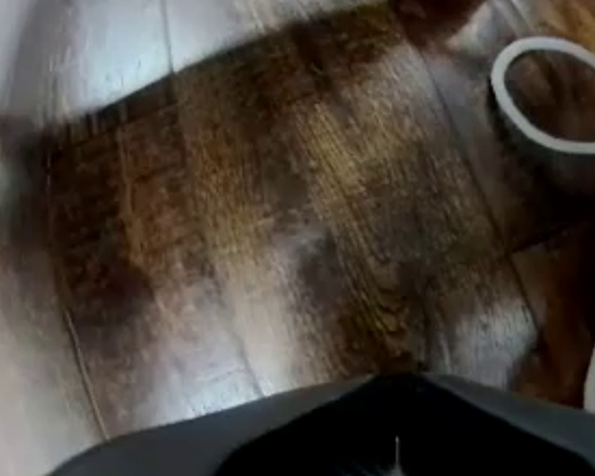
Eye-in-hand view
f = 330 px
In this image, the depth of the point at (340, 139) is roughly 0.118 m.
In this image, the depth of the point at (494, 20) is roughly 0.116 m.
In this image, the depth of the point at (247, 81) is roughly 0.127 m.
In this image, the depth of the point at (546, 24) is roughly 0.112 m.
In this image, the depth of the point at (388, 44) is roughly 0.121 m.
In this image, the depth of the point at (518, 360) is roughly 0.097 m.
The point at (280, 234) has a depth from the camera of 0.117 m.
